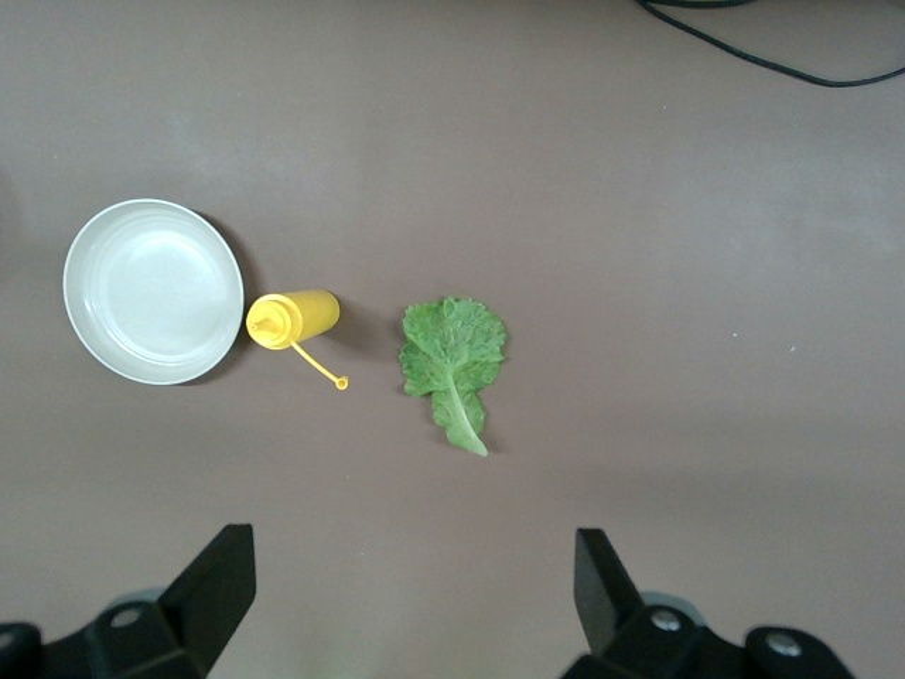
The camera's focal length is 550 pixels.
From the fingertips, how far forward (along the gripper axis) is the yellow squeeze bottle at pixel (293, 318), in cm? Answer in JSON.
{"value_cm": 32.1}
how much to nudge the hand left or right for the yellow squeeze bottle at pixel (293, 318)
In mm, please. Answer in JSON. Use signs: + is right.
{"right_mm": -128}
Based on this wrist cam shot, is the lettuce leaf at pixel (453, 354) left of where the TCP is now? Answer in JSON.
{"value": false}
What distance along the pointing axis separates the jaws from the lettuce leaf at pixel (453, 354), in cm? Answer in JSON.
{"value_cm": 42.7}
